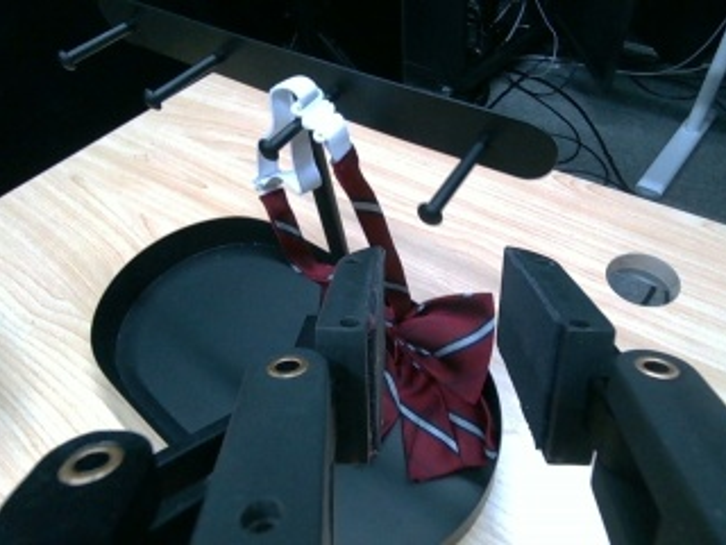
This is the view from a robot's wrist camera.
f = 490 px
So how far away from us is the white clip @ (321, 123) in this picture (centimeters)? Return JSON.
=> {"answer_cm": 18.8}
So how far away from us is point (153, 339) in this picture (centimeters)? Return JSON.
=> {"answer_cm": 36.4}
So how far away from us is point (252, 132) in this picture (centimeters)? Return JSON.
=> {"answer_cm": 53.3}
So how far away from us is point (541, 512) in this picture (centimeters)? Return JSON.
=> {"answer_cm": 25.0}
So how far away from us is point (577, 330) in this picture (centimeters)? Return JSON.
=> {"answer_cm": 7.1}
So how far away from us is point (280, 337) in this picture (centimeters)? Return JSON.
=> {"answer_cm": 34.8}
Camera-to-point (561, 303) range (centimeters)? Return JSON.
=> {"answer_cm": 7.8}
